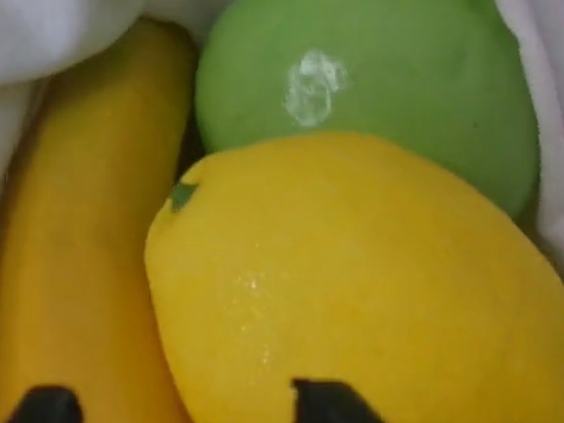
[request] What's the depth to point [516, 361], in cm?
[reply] 18.5 cm
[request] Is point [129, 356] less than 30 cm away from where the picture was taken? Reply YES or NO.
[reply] YES
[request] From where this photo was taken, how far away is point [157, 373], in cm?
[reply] 19.8 cm
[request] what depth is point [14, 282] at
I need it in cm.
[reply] 20.2 cm
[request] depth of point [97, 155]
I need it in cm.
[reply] 21.3 cm
